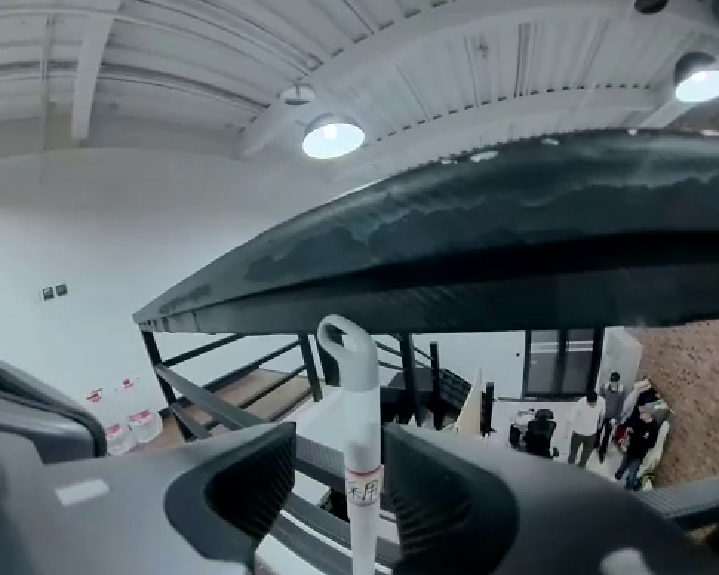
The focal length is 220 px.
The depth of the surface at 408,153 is 4.28 m.
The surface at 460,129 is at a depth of 2.95 m.
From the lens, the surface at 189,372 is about 1.73 m away.
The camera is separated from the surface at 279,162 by 3.04 m.
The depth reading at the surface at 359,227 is 0.10 m.
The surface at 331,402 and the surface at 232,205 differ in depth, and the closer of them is the surface at 331,402.
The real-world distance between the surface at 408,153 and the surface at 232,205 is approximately 3.59 m.
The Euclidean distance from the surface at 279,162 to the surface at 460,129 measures 2.72 m.
